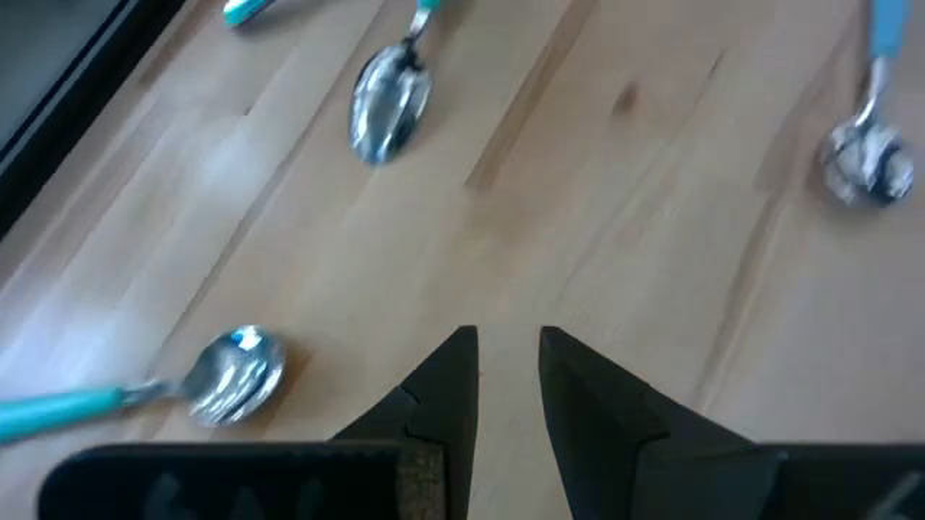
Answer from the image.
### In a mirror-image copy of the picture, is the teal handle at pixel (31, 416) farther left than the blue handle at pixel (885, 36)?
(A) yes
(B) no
(B) no

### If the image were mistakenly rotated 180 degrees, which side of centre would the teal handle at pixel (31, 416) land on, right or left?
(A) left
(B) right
(B) right

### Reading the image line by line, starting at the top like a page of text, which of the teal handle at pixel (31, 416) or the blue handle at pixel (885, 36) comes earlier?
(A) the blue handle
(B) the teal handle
(A) the blue handle

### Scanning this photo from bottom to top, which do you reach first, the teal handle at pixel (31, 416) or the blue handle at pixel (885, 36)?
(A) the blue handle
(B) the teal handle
(B) the teal handle

